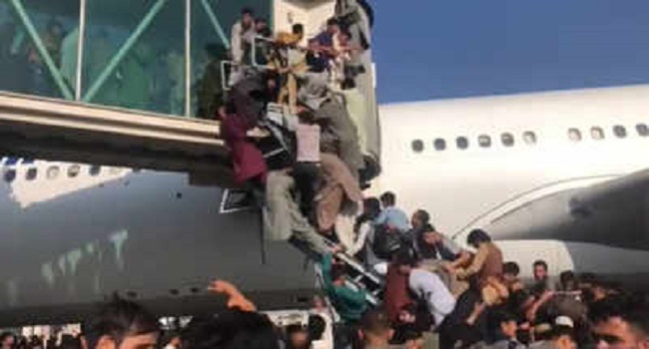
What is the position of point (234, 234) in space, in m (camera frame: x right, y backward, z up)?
(-1.32, -13.62, -0.88)

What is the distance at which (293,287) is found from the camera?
13.4m

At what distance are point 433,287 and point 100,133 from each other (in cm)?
446

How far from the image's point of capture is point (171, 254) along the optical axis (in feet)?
45.7

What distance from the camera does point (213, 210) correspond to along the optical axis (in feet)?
45.5

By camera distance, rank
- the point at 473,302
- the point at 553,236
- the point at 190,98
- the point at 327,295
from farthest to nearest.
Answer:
1. the point at 553,236
2. the point at 190,98
3. the point at 327,295
4. the point at 473,302

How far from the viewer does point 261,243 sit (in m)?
13.4

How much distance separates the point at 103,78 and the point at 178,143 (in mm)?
1106

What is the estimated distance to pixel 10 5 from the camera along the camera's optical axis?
9797 mm

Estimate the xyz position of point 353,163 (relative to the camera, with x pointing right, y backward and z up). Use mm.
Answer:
(330, -10477, 129)

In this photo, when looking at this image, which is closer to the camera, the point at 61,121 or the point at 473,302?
the point at 473,302

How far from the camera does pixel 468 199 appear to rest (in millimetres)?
14773

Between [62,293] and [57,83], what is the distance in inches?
221

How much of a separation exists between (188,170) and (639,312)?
872 cm

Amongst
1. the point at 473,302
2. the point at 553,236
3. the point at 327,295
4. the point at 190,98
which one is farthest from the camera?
the point at 553,236

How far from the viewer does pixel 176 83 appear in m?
10.7

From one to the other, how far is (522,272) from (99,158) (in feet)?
22.2

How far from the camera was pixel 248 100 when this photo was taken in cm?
1021

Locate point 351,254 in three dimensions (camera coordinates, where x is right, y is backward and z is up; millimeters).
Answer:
(311, -10578, -911)

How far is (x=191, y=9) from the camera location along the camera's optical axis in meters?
10.9

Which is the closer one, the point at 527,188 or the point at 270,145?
the point at 270,145

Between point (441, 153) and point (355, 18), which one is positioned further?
point (441, 153)

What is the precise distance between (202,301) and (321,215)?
4572mm
